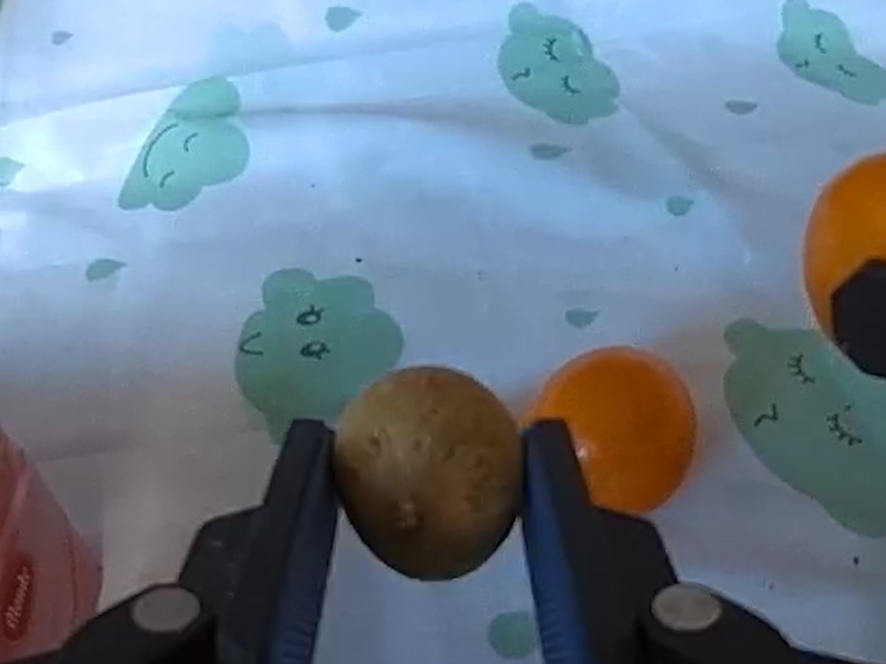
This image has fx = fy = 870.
Would the round brown-green kiwi-like fruit at (423, 444) have to shift left in the image to move horizontally toward the orange at (628, 411)? -> no
Looking through the back of a transparency of this image, is the round brown-green kiwi-like fruit at (423, 444) on the right or left of the orange at (628, 411)? -> right
